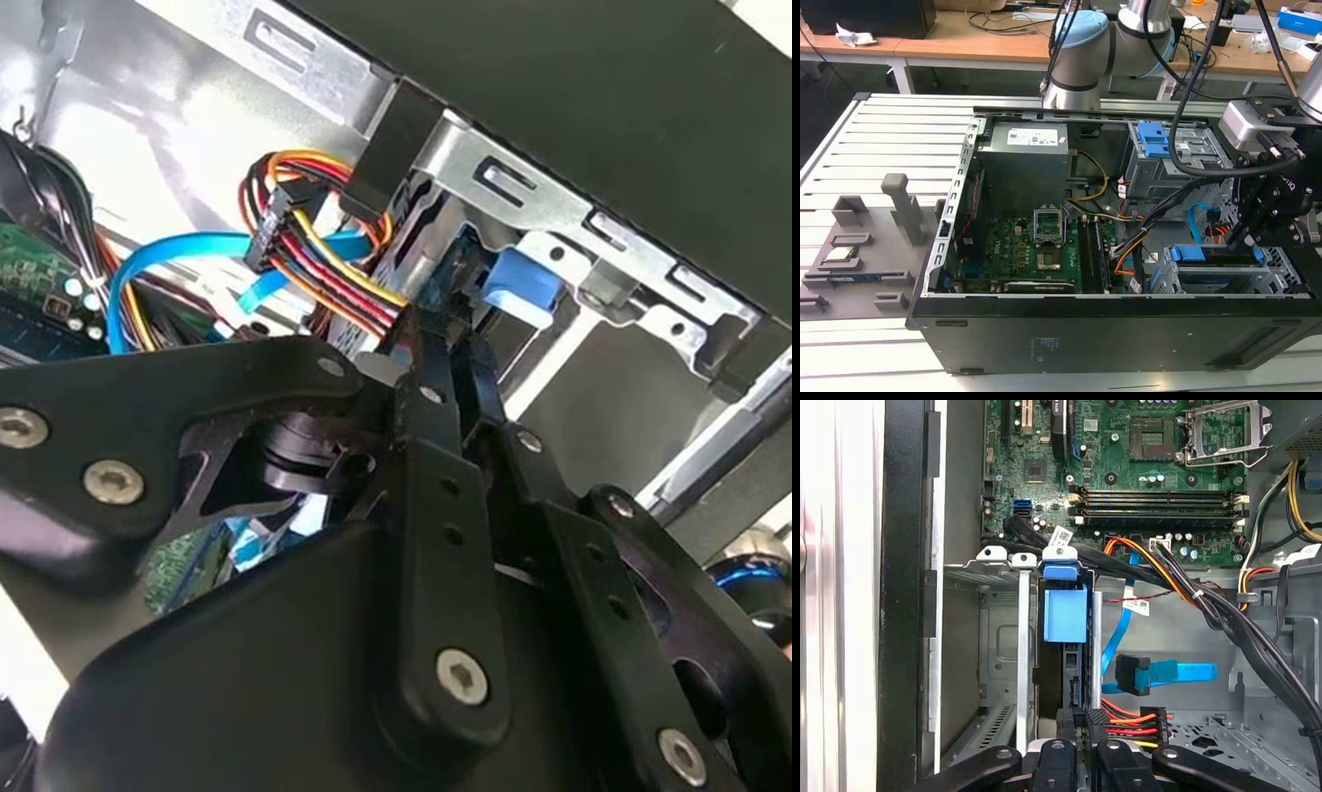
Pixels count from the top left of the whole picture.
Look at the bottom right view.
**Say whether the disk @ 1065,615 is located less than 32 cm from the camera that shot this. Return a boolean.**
True

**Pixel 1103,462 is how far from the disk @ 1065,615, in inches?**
8.0 in.

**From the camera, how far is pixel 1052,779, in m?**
0.092 m.

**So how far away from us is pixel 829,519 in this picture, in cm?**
33.0 cm.

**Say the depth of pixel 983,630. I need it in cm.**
31.9 cm.

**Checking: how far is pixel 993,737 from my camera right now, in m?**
0.223 m.

